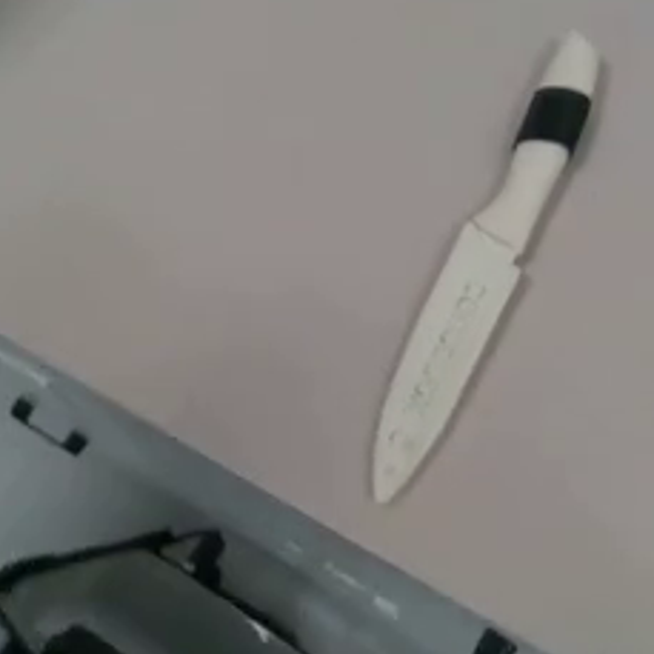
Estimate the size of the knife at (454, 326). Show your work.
Real size ≈ 18.2 cm
Edges: (374, 496), (589, 44)
Size in the image = √((589 − 374)² + (496 − 44)²) = 501 px
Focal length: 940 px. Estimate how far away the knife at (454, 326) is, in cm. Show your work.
Depth = focal length × real size ÷ size in the image = 940 × 18.2 ÷ 501 = 34.1 cm
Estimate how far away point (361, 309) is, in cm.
33.6
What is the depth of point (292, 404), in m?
0.332
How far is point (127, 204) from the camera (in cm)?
37.8
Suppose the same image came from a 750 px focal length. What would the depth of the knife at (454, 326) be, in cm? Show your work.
Depth = focal length × real size ÷ size in the image = 750 × 18.2 ÷ 501 = 27.2 cm
